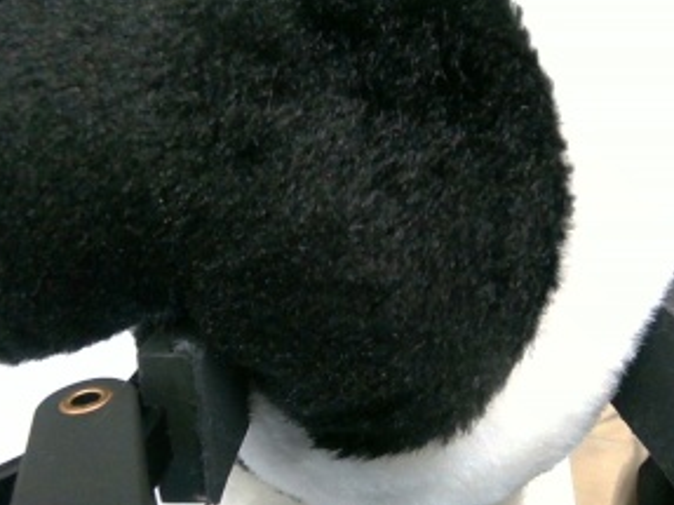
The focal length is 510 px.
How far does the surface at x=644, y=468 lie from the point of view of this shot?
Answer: about 32 cm
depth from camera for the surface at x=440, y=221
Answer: about 8 cm
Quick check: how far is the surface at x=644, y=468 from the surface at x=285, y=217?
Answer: about 35 cm
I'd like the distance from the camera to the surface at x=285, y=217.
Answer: about 8 cm
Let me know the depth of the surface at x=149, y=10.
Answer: about 8 cm
